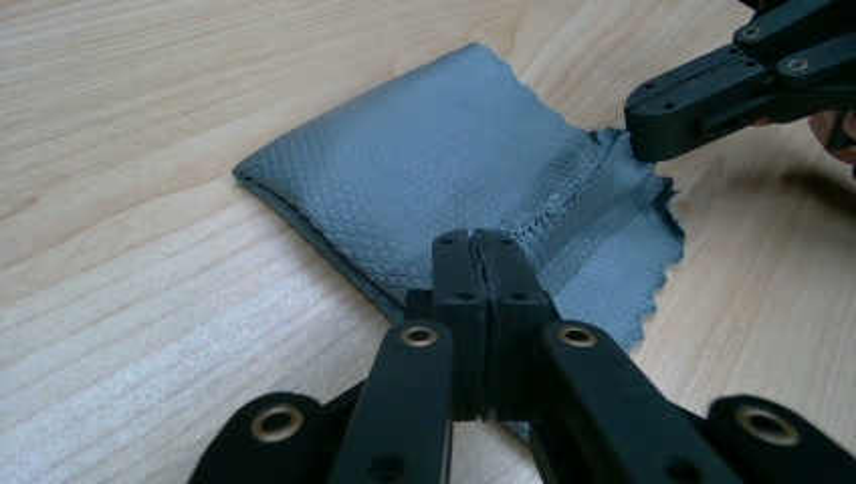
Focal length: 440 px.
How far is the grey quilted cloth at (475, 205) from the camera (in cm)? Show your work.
True span ≈ 12.2 cm
Opposite edges: (325, 114), (649, 311)
Span in the image = √((649 − 325)² + (311 − 114)²) = 379 px
Distance = focal length × true span / span in the image = 440 × 12.2 / 379 = 14.2 cm
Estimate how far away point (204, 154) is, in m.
0.141
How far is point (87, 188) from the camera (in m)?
0.124
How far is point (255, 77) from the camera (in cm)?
16.7
